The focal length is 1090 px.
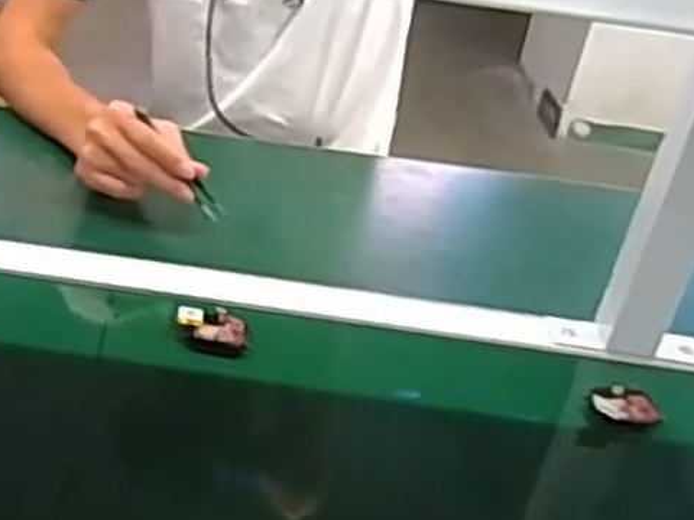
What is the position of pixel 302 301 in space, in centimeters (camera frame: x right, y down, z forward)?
(-3.7, 3.3, 87.4)

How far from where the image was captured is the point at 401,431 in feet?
4.31

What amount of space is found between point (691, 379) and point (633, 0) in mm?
586

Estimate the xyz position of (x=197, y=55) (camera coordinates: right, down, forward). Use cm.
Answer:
(-15.6, -21.2, 112.2)

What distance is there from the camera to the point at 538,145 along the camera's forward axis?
2.75 m

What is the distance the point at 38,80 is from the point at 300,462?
0.55 metres

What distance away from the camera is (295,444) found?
1.30 m

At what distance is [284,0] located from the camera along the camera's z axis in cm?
112.3

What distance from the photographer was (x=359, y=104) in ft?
3.97

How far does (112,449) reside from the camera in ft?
4.23

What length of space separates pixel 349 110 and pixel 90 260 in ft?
1.44

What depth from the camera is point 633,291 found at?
853mm

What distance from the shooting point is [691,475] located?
90.7cm

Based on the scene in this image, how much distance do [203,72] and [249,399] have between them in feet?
1.30

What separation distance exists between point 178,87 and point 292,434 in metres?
0.43

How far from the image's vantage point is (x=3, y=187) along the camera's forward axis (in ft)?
3.17

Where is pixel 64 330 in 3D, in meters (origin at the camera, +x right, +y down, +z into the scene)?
(-0.207, 0.052, 0.778)
